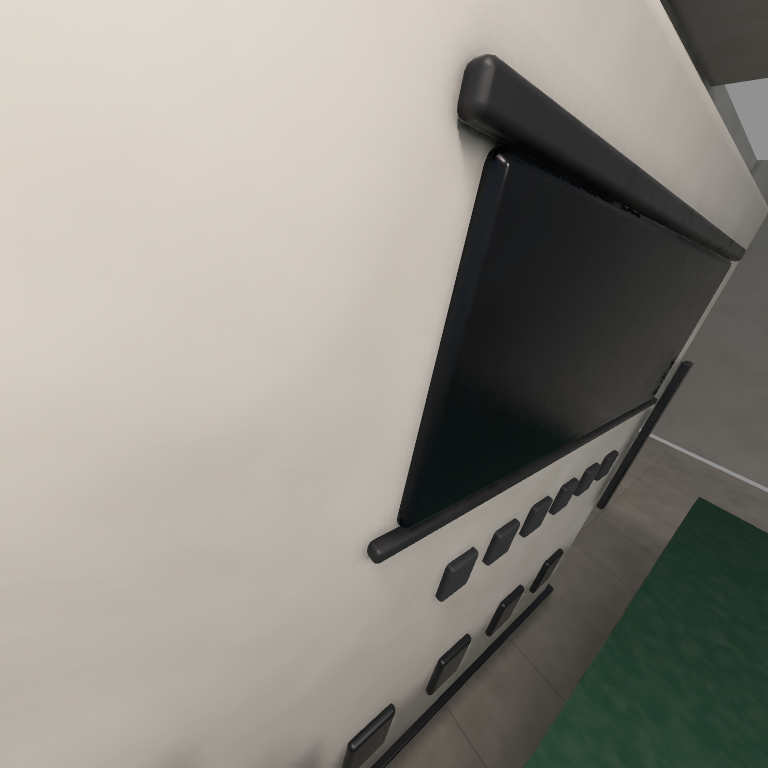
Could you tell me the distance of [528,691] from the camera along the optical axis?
1.552 m

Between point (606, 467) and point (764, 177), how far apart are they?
434.8 centimetres

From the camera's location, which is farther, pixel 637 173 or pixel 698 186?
pixel 698 186

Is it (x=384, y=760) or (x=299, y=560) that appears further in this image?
(x=384, y=760)

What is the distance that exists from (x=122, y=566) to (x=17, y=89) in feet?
1.000

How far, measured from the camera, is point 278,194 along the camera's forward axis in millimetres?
212

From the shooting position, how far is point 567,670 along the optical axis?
1.658 metres

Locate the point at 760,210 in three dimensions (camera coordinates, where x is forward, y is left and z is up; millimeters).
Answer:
(1005, -1169, 539)

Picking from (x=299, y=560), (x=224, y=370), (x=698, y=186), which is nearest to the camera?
(x=224, y=370)

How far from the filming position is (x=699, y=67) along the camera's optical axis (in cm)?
191.1

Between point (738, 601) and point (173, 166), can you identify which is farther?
point (738, 601)

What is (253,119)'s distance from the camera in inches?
7.41

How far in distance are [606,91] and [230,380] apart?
49.4 centimetres

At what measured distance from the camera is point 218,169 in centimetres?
18.9

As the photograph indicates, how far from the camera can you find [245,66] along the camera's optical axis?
17.6cm

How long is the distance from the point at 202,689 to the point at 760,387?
5.310 metres

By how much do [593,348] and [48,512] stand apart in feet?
2.479

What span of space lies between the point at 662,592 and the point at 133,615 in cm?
174.6

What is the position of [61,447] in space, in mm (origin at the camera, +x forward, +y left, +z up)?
(203, 202, -40)

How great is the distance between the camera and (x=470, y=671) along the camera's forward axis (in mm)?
1510

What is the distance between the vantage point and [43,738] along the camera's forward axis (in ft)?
0.949

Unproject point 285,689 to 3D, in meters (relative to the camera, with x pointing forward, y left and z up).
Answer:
(0.524, 0.159, -0.494)

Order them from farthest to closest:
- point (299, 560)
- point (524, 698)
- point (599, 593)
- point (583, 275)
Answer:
point (599, 593) → point (524, 698) → point (583, 275) → point (299, 560)
